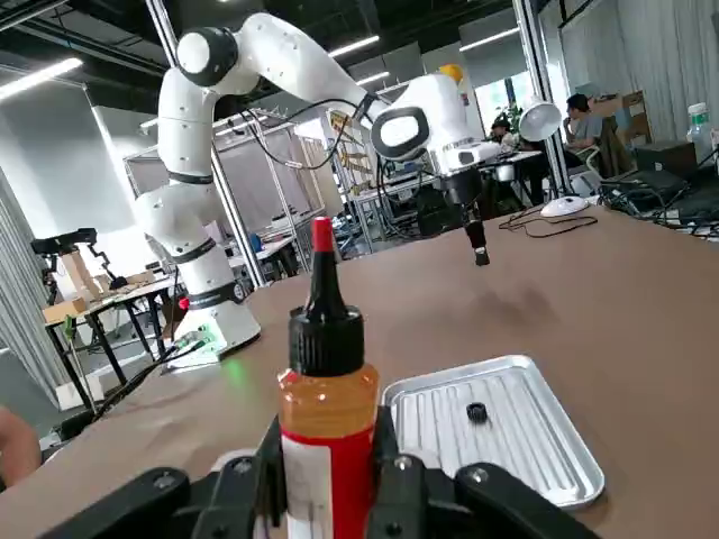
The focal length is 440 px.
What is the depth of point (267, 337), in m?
1.031
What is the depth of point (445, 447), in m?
0.456
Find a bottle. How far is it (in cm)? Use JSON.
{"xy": [328, 386], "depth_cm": 11.5}
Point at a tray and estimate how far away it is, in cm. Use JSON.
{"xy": [530, 438], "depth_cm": 42.8}
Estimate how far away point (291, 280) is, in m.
1.624
